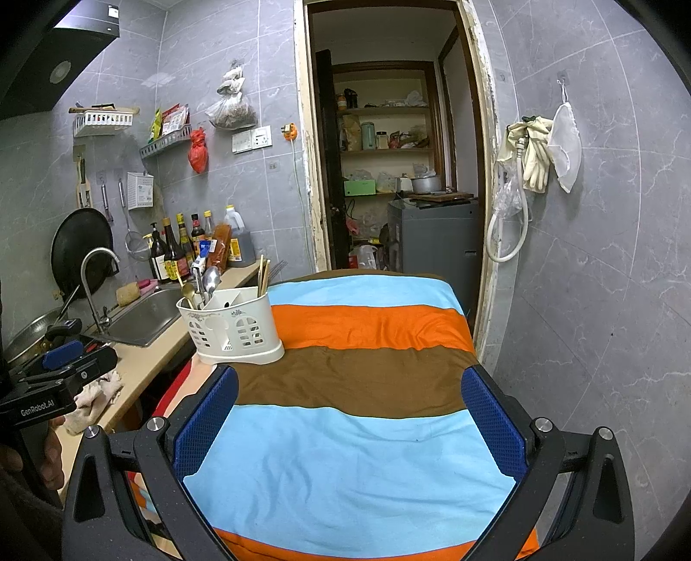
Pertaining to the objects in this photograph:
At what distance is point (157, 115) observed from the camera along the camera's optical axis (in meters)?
0.758

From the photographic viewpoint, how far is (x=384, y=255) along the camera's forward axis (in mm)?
1998

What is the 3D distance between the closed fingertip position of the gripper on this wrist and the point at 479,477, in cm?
23.6

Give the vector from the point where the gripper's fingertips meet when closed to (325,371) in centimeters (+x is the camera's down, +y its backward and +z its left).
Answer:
(9.5, -29.1, 3.7)

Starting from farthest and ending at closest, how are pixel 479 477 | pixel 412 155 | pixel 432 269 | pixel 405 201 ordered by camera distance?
pixel 412 155, pixel 405 201, pixel 432 269, pixel 479 477

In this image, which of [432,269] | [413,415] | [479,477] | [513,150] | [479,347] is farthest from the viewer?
[432,269]

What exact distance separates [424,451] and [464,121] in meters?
1.869

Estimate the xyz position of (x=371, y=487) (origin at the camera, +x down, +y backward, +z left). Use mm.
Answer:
(209, -225, -25)

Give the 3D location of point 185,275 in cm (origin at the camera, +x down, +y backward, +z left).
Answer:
(-6.5, -93.3, 66.0)

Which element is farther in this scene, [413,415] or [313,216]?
[313,216]

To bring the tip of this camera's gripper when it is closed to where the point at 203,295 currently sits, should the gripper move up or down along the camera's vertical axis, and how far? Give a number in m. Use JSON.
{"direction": "up", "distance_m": 0.028}

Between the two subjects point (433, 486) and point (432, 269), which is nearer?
point (433, 486)

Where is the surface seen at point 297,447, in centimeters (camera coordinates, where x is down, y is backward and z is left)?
(19.1, -28.0, 6.1)

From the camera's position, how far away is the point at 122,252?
2.554 ft

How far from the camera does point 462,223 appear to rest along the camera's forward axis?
1.303 m

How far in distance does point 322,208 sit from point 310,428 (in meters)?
0.890

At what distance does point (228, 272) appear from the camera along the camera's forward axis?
3.145 ft

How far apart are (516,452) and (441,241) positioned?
54.95 inches

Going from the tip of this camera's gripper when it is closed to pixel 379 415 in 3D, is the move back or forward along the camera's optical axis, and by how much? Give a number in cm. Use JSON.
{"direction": "forward", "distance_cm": 19.3}

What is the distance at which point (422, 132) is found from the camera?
1921 mm

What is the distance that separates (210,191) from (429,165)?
1.823 metres

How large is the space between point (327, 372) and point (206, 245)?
85.0 cm

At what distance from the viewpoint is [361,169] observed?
213.0cm

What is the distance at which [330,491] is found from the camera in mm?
223

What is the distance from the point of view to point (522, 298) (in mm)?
928

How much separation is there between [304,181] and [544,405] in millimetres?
1231

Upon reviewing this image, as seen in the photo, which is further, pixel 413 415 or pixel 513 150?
pixel 513 150
